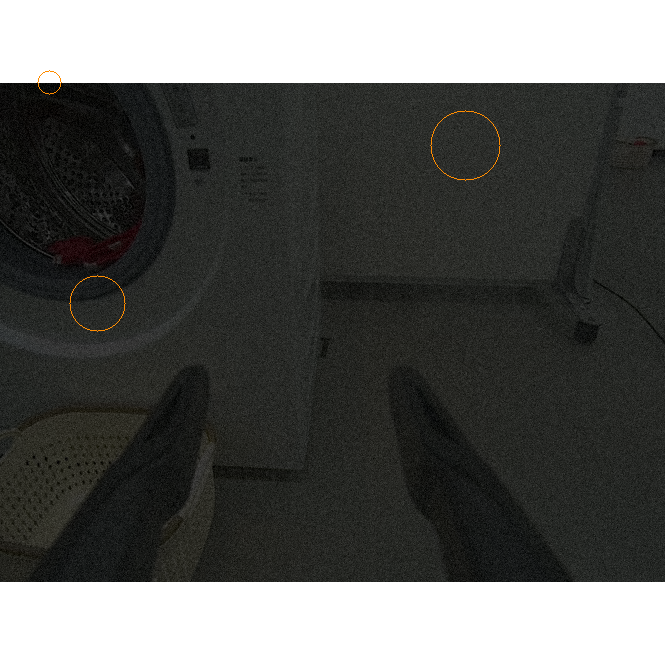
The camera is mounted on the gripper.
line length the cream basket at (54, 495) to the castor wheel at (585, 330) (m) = 1.02
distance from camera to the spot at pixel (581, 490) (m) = 0.68
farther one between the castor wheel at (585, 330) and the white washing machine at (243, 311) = castor wheel
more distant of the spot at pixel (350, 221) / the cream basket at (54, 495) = spot at pixel (350, 221)
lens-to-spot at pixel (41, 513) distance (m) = 0.57
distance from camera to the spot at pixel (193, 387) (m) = 0.09
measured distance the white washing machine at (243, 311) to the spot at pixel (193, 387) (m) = 0.44
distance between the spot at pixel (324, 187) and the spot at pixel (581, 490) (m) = 0.74
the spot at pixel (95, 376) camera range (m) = 0.57
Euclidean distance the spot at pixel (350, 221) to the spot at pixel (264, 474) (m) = 0.63
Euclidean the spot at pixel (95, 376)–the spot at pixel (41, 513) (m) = 0.20
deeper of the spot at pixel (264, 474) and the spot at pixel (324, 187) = spot at pixel (324, 187)
